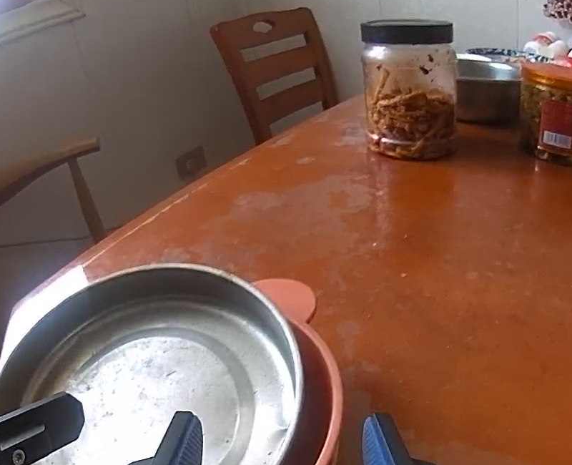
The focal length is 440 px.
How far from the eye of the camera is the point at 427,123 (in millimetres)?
408

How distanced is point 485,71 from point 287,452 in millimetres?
616

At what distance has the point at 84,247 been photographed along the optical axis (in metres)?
1.032

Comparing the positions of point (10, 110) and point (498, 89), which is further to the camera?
point (10, 110)

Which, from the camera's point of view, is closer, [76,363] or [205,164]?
[76,363]

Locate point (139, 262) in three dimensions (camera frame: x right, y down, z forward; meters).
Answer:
(-0.112, 0.020, 0.324)

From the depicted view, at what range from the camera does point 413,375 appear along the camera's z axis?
198 mm

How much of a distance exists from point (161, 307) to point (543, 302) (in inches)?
8.38

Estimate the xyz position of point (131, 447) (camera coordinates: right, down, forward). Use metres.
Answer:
(-0.062, 0.083, 0.152)

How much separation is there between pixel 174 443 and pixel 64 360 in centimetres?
12.4

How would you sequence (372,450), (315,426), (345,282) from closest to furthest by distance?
1. (372,450)
2. (315,426)
3. (345,282)

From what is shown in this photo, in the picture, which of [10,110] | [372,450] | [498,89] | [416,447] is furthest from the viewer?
[10,110]

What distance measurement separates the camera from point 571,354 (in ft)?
0.624

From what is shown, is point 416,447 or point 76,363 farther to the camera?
point 76,363

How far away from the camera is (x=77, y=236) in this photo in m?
1.007

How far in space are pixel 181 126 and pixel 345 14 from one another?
1.969 feet

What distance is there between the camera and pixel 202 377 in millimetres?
172

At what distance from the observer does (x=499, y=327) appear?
0.216m

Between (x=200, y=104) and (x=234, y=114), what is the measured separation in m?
0.162

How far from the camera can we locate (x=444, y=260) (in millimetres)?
276

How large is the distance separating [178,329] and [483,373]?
0.484 feet

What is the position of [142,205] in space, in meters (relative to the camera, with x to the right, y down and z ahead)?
(-0.403, -0.084, 1.209)

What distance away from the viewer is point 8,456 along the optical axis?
102 millimetres
